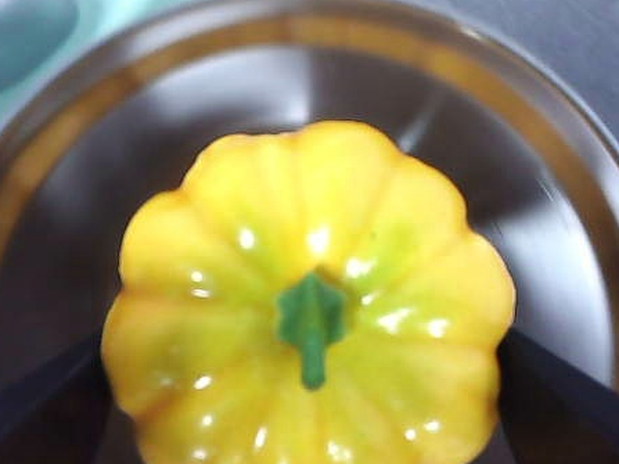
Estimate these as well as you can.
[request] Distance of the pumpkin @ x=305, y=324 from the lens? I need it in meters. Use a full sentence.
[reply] The camera sees the pumpkin @ x=305, y=324 at a depth of 0.104 meters.
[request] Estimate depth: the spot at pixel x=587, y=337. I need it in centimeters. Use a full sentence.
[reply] The estimated depth of the spot at pixel x=587, y=337 from the camera is 13.6 centimeters.
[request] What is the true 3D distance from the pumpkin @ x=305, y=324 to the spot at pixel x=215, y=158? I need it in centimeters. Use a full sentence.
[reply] The Euclidean distance from the pumpkin @ x=305, y=324 to the spot at pixel x=215, y=158 measures 3.7 centimeters.
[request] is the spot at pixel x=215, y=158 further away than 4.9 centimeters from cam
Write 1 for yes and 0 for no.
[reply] 1
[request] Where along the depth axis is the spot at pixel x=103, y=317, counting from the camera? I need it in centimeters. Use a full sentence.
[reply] The range from the camera to the spot at pixel x=103, y=317 is 17.2 centimeters.
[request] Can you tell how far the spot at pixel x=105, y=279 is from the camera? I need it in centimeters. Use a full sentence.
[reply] From the viewpoint of this photo, the spot at pixel x=105, y=279 is 16.7 centimeters away.
